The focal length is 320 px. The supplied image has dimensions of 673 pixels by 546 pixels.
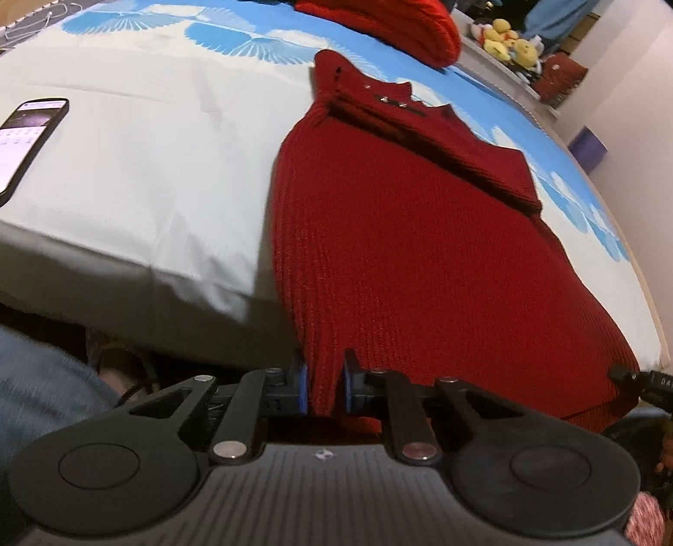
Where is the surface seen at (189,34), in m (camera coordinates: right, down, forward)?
(-0.258, -0.427, 0.406)

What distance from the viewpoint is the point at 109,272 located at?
185 mm

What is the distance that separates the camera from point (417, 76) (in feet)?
2.466

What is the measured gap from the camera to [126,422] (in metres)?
0.059

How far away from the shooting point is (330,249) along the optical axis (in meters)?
0.218

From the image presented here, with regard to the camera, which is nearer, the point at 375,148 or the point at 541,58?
the point at 375,148

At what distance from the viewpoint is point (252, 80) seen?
0.381 m

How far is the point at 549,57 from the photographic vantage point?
1289 mm

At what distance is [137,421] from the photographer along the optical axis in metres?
0.061

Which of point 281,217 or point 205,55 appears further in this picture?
point 205,55

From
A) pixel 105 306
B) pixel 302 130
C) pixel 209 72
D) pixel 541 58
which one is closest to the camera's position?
pixel 105 306

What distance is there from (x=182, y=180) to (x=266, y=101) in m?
0.189

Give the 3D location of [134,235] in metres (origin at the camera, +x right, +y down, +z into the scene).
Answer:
(-0.147, -0.028, 0.199)

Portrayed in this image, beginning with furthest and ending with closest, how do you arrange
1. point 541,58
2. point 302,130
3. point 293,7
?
1. point 541,58
2. point 293,7
3. point 302,130

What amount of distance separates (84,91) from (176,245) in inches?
10.94

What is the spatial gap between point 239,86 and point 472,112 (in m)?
0.700

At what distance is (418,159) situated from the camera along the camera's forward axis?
360 millimetres

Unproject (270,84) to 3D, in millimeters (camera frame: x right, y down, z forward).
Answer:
(-93, -270, 392)

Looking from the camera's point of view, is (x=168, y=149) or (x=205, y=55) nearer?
(x=168, y=149)

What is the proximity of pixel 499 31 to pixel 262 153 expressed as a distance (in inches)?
71.38

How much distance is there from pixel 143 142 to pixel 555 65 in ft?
6.797

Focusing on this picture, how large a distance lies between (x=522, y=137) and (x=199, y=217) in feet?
3.652

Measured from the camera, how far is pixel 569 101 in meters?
1.282
